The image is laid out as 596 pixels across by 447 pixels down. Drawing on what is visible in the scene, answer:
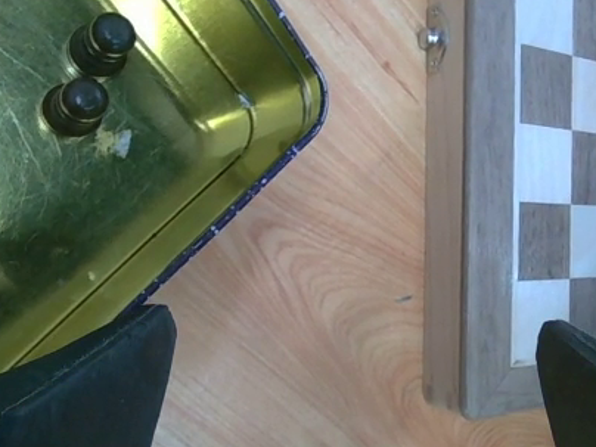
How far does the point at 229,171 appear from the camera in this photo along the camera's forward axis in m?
0.205

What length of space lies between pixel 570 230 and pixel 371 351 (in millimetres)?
97

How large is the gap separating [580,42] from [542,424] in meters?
0.171

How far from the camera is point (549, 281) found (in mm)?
249

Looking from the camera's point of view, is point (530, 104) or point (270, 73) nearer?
point (270, 73)

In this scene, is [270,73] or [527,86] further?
[527,86]

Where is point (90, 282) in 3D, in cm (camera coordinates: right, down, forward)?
(-6.1, 1.8, 19.3)

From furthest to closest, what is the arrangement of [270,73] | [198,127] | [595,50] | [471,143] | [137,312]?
[595,50] → [471,143] → [198,127] → [270,73] → [137,312]

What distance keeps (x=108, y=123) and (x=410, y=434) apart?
0.161 metres

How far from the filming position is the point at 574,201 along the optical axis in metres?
0.256

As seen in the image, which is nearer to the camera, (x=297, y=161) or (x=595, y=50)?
(x=297, y=161)

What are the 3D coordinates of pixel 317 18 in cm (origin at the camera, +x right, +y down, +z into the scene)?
(0.8, -7.3, 23.2)

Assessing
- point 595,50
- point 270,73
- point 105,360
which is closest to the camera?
point 105,360

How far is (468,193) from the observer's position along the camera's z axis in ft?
0.761

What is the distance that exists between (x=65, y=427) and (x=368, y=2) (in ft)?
0.630

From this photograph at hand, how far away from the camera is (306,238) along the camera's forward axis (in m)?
0.228

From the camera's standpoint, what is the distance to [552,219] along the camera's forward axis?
0.822 feet

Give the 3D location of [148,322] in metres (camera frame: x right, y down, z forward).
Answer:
(-0.031, 0.021, 0.138)

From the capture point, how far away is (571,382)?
0.120 meters

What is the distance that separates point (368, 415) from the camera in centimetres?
23.9

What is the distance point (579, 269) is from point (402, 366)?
0.086 m

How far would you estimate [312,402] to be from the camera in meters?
0.228

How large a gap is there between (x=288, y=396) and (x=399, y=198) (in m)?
0.086
